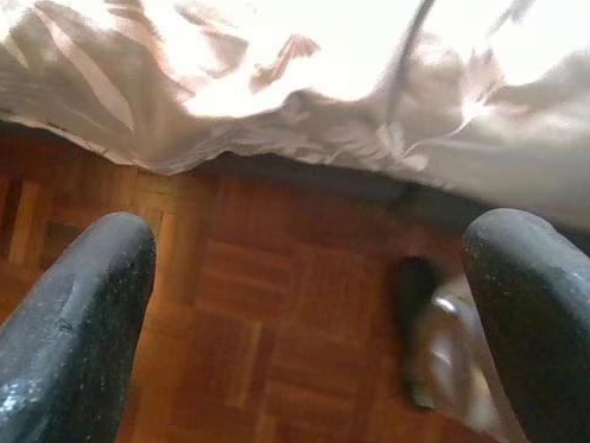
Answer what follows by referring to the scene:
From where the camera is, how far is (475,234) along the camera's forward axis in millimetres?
101

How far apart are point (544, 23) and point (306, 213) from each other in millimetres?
494

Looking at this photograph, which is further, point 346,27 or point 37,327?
point 346,27

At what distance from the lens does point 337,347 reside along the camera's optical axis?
73.0 centimetres

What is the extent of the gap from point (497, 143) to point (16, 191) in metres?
0.76

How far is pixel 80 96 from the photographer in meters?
0.34

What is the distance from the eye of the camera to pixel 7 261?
785 mm

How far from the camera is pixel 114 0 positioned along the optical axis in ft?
0.93

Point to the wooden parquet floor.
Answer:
[249,324]

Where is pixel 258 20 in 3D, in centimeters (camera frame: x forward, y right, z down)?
(27.7, -2.1, -11.6)

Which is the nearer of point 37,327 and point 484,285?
point 37,327

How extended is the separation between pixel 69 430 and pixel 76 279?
0.02m

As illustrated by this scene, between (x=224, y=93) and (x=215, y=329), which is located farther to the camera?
(x=215, y=329)

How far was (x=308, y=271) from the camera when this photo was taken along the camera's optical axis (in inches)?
28.73

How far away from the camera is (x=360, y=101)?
0.28 meters

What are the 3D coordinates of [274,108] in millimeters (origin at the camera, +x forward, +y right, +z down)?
(294, -13, -69)

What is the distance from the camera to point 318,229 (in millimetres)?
727

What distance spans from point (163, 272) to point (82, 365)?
0.72 metres
